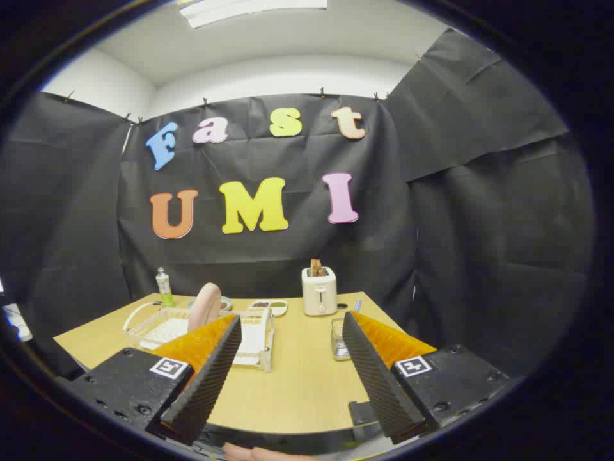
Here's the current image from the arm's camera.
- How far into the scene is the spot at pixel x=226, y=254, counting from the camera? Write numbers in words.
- One hundred centimetres.
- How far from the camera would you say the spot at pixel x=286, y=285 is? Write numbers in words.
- One hundred two centimetres.
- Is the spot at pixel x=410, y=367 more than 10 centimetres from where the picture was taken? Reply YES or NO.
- NO.
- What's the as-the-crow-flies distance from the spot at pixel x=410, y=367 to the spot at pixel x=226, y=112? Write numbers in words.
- One hundred forty-one centimetres.
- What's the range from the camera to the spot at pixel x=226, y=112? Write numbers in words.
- One hundred centimetres.
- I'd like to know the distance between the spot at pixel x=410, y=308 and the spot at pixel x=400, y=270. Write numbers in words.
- Thirty-one centimetres.
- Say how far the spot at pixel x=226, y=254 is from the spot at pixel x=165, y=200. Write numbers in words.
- Fifty-two centimetres.
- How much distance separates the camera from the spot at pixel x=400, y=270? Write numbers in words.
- One hundred five centimetres.
